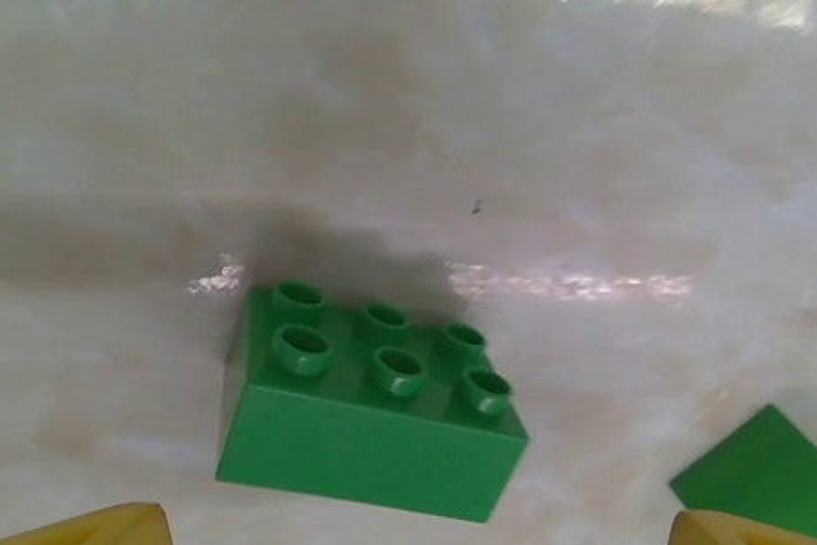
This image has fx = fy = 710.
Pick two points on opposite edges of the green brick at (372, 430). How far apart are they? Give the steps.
Real size ~ 3.5 cm
Endpoints: (361, 502), (392, 308)
Apparent size = sqrt((392 - 361)**2 + (502 - 308)**2) = 196 px
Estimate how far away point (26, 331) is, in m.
0.13
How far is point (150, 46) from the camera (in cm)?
11.0
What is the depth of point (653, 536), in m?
0.18
